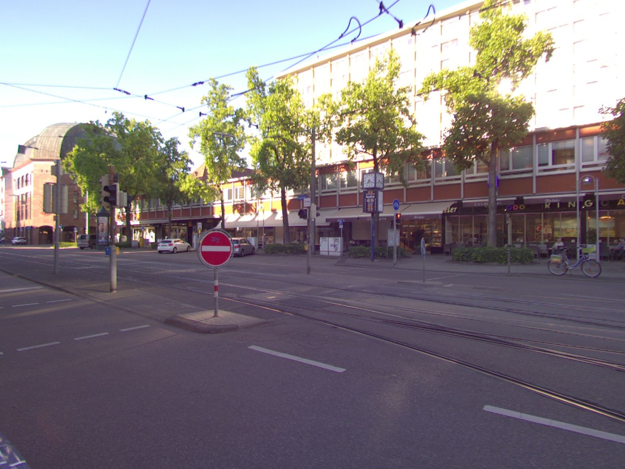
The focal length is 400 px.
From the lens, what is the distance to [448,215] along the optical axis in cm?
3101

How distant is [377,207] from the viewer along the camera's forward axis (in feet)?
79.3

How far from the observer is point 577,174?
23785mm

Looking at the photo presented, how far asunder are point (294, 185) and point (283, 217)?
4.44m

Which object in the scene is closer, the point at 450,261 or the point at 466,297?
the point at 466,297

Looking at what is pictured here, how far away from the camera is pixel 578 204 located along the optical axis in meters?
21.4

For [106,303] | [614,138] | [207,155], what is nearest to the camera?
[106,303]

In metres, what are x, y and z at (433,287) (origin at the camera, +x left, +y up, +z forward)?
(-3.67, -1.56, 12.13)

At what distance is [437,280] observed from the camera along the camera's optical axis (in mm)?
15447

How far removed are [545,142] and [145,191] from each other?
46.5 meters

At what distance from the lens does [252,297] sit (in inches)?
385

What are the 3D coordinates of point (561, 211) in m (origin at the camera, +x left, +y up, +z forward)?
(-16.02, 1.42, 26.05)

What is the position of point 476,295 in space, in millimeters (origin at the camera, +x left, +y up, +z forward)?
(-4313, -1558, 10548)

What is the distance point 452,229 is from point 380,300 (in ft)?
79.8

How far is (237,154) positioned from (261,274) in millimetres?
29599

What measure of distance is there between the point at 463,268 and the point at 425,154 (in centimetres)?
1163

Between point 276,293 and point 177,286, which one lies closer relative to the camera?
point 276,293

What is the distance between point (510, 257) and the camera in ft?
57.5

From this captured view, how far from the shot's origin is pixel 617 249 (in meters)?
23.5

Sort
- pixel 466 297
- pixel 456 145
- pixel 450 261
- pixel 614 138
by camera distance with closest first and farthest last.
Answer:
pixel 466 297 → pixel 614 138 → pixel 456 145 → pixel 450 261

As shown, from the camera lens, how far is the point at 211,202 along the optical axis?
44465mm

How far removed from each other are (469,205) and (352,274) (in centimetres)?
1392

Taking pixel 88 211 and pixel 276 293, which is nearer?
pixel 276 293
